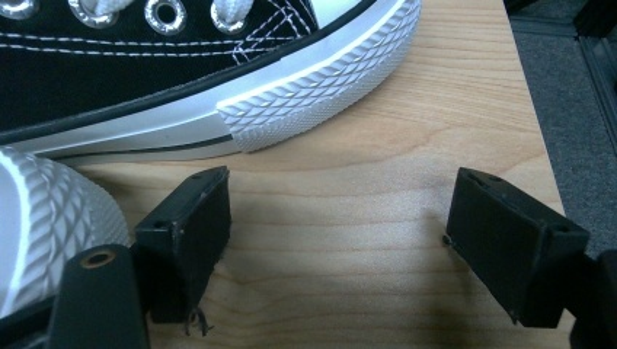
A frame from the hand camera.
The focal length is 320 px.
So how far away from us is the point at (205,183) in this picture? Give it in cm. 7.9
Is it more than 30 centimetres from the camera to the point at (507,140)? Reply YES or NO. NO
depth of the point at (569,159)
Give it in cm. 84.3
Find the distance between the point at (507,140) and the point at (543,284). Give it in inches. 3.0
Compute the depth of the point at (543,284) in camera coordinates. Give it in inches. 2.5
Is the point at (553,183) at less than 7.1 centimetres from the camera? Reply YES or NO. NO
